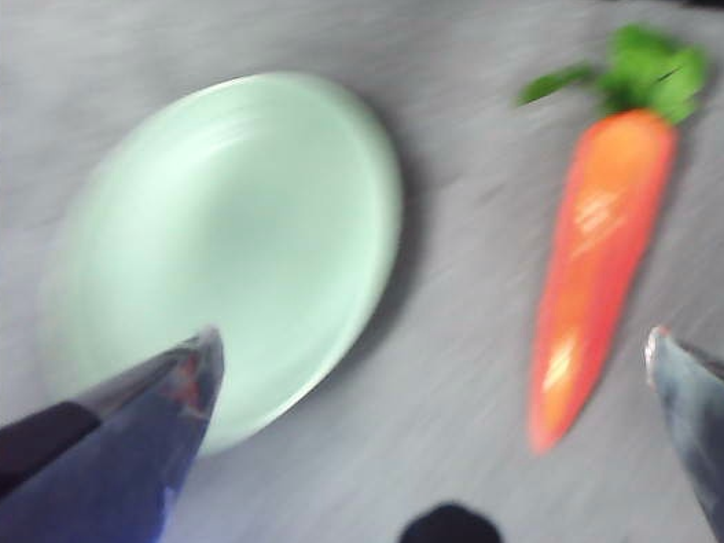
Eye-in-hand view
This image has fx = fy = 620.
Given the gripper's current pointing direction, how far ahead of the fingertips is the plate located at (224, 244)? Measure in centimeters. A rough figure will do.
Roughly 21 cm ahead of the tips.
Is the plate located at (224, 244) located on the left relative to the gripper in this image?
Yes
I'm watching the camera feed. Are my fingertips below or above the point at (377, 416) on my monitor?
The fingertips appear above the point at (377, 416) in the frame.
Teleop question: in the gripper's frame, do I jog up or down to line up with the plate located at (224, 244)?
In the gripper's own frame, the vertical direction toward the plate located at (224, 244) is down.
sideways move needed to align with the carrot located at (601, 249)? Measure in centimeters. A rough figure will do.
7 cm right to line up with the carrot located at (601, 249).
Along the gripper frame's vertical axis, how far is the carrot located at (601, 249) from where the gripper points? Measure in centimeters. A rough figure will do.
The gripper's vertical error to the carrot located at (601, 249), expressed in its own frame, is 3 cm down.
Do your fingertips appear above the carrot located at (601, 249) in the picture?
No.
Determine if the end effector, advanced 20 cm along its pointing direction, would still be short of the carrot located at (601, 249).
No
